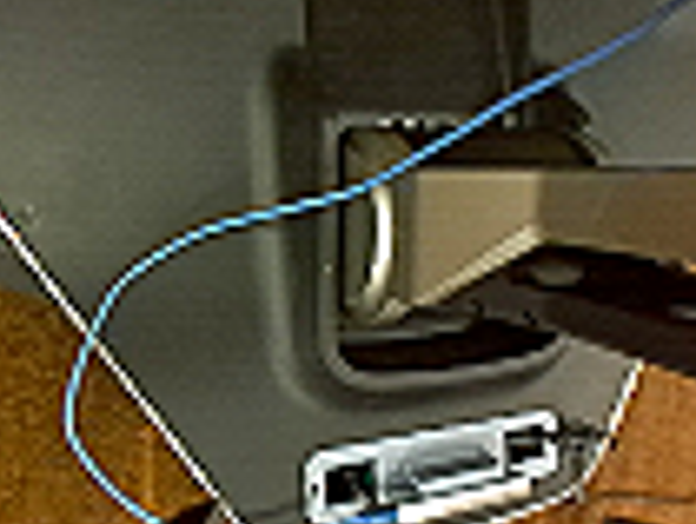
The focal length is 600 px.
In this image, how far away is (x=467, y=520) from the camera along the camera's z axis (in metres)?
0.47

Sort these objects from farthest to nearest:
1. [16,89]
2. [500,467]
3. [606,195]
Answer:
[500,467], [16,89], [606,195]

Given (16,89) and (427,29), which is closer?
(16,89)

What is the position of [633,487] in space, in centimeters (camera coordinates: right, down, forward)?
(48.9, 38.9, 106.0)

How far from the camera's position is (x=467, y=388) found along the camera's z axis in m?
0.47

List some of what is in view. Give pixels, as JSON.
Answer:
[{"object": "blue cable", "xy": [255, 222]}]

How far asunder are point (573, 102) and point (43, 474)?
654mm

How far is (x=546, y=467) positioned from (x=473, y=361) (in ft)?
0.43

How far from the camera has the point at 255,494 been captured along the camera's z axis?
403mm

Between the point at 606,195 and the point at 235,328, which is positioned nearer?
the point at 606,195

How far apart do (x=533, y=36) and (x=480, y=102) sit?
6.3 cm

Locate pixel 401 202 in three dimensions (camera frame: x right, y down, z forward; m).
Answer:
(0.028, -0.032, 0.324)

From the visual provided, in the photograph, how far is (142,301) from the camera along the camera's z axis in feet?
1.19

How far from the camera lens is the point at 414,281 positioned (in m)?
0.32

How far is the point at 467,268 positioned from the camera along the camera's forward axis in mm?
292

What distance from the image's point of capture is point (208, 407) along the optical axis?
38.3 cm

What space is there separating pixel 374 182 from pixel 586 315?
0.405 ft

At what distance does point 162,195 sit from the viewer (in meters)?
0.37
